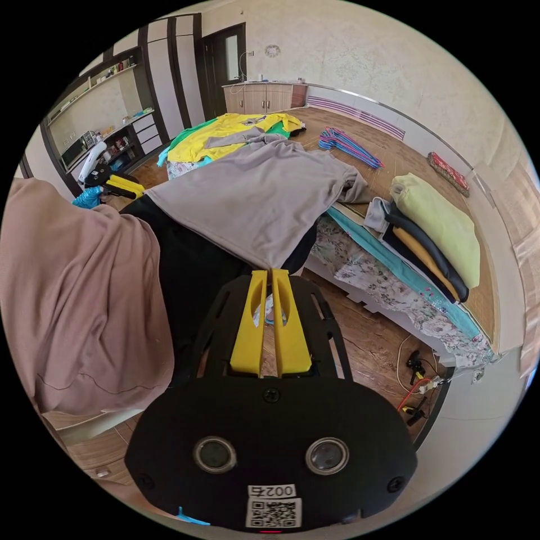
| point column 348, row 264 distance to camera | 59.7 cm. |
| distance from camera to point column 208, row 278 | 23.7 cm. |
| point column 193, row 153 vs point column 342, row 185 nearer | Point column 342, row 185. |
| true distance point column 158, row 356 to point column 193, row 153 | 92.8 cm. |
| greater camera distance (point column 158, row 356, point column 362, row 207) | Point column 362, row 207. |
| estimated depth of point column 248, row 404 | 4.2 cm. |
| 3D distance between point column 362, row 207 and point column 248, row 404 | 61.8 cm. |
